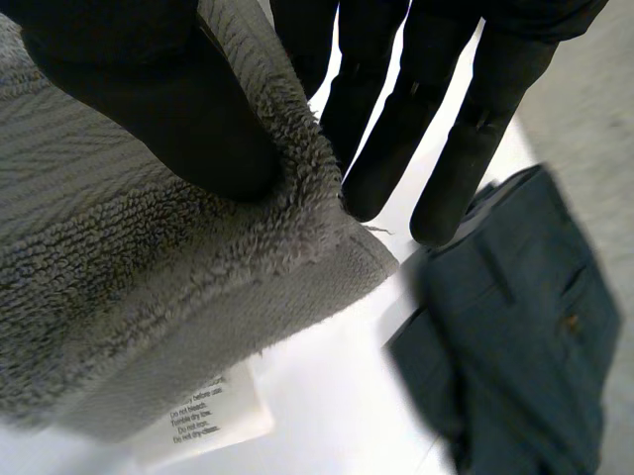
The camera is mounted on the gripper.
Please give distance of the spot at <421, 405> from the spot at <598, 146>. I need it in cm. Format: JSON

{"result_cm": 48.6}

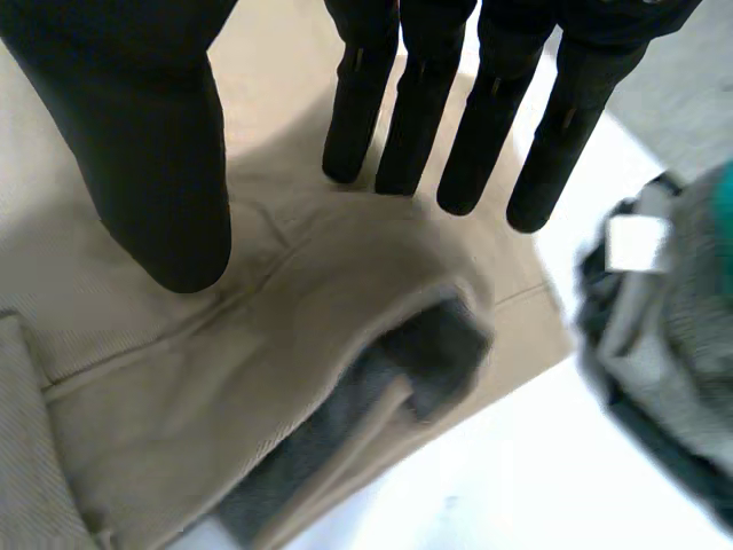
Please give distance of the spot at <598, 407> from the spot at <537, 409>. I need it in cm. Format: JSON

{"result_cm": 5.2}

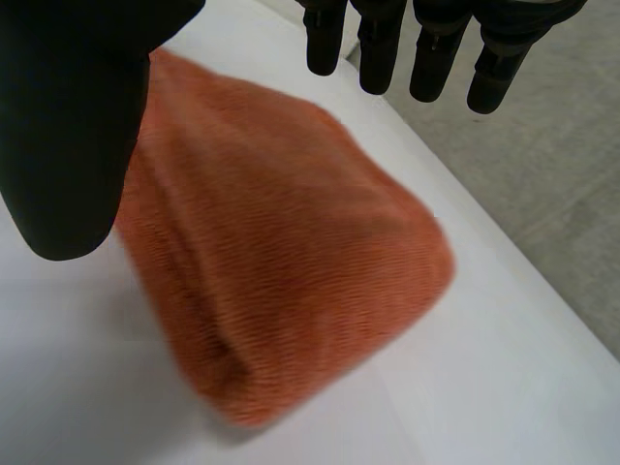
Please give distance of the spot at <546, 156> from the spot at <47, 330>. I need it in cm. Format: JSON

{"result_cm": 71.7}

